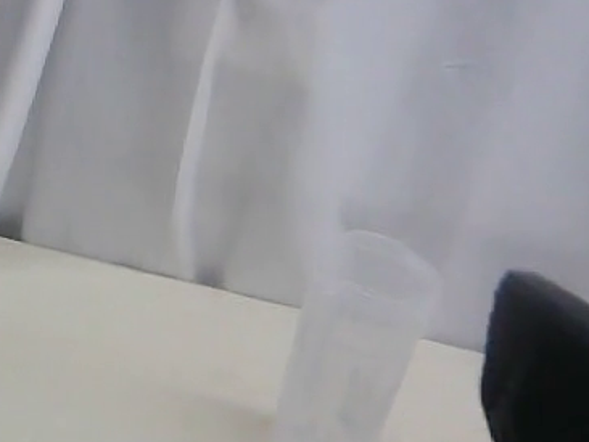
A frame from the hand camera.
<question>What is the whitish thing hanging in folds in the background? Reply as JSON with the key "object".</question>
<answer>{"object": "curtain"}</answer>
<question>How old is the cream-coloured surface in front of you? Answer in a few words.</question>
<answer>Can't tell from the photo.</answer>
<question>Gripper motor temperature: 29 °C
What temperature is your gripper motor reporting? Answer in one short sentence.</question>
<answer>My gripper motor is reporting 29 °C.</answer>
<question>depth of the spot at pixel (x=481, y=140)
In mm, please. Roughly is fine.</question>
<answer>674</answer>
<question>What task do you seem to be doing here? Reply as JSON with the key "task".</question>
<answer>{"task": "reaching for or releasing a translucent plastic cup"}</answer>
